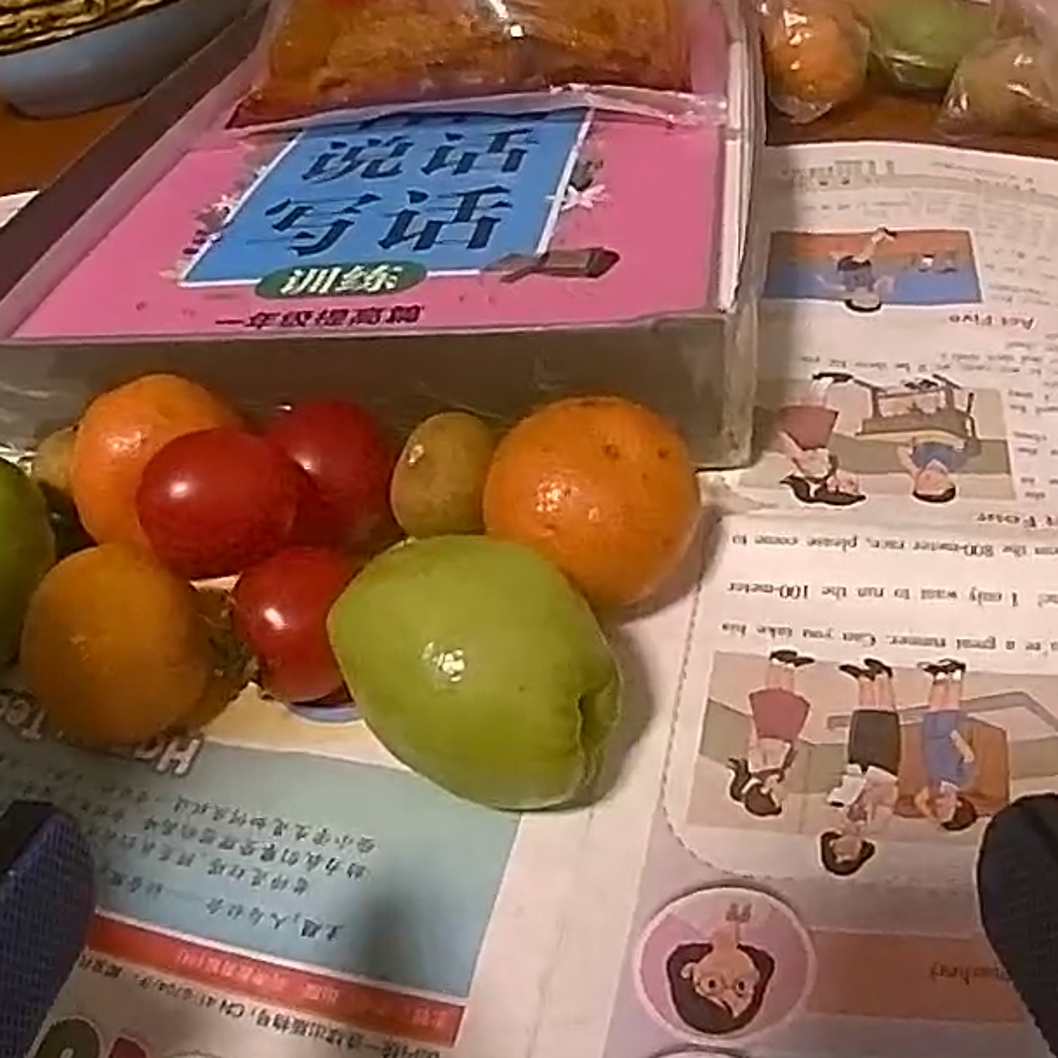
Q1. Printed on a clear overhead transparency and flipped over, which side of the red tomato @ 221,494 would the orange @ 588,478 show up on, left or right?
1) right 2) left
A1. 2) left

Q2. In a swap of the orange @ 588,478 and the red tomato @ 221,494, is the red tomato @ 221,494's trip across the image toward the left or right?
1) right 2) left
A2. 1) right

